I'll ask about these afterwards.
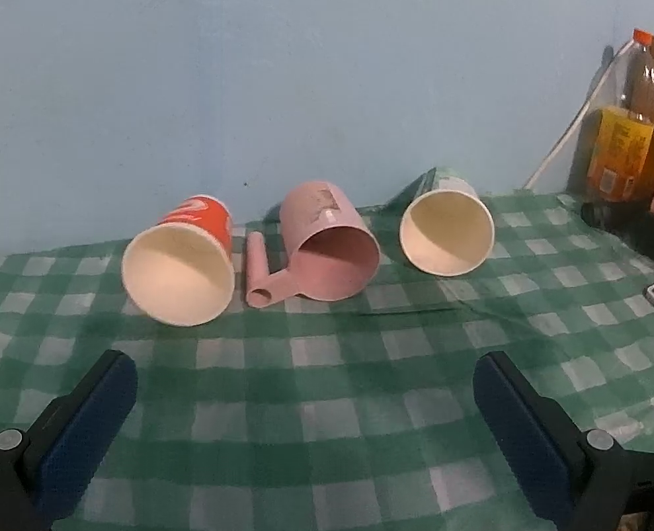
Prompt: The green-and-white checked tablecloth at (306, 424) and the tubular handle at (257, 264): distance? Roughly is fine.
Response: 15 centimeters

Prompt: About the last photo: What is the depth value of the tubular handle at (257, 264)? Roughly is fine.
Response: 35 centimeters

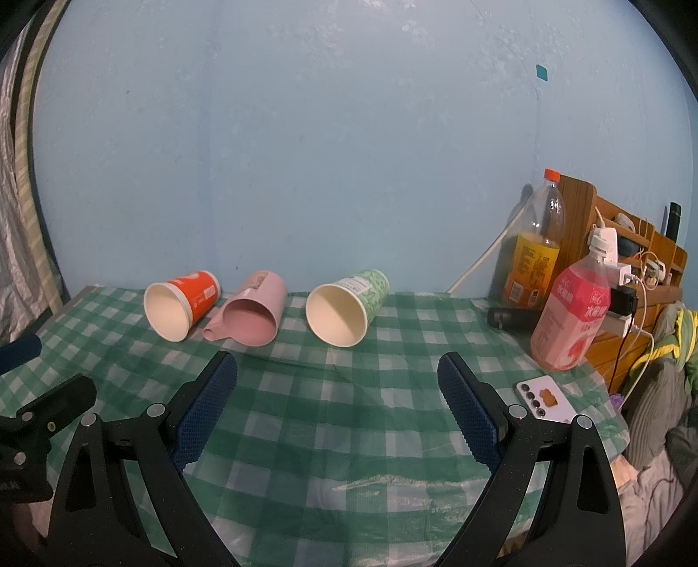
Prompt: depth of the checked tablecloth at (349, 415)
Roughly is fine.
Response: 26 centimeters

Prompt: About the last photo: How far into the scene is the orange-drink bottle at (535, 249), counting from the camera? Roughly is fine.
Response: 36 centimeters

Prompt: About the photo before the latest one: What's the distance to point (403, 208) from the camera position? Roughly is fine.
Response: 48 centimeters

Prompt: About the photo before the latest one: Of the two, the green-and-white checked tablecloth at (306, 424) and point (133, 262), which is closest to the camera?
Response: the green-and-white checked tablecloth at (306, 424)

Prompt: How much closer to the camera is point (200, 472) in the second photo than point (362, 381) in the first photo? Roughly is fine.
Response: 11 centimeters

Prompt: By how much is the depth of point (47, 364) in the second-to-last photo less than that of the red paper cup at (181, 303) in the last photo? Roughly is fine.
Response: 4 centimeters

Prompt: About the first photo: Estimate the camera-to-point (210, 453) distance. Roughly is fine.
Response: 23 centimeters

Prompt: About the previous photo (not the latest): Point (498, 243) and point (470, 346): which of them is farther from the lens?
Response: point (498, 243)

